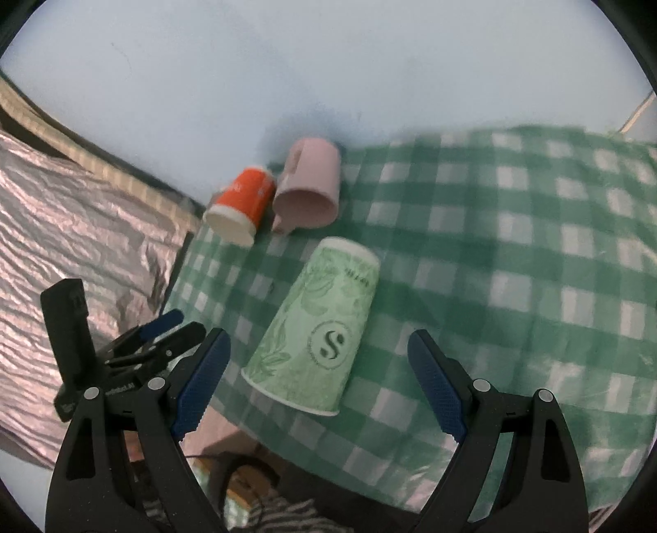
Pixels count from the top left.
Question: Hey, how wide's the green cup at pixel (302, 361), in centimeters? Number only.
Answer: 6.7

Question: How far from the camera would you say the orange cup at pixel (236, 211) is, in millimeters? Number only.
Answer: 317

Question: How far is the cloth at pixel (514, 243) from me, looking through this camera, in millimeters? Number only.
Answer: 168

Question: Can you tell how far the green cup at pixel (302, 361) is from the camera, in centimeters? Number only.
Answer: 16.6

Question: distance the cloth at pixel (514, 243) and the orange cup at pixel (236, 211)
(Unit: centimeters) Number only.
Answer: 31.6

